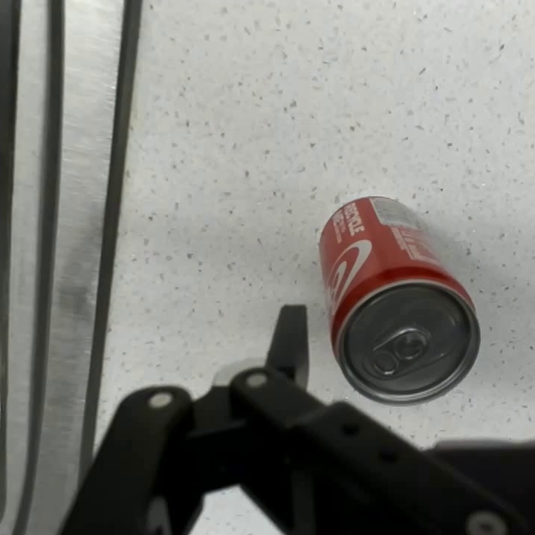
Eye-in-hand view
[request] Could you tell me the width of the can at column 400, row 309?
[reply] 0.049m.
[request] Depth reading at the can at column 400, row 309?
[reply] 0.195m.
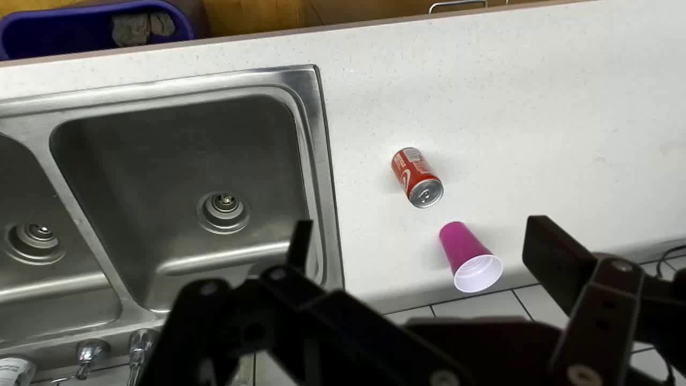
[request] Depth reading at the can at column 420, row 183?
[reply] 0.591m.
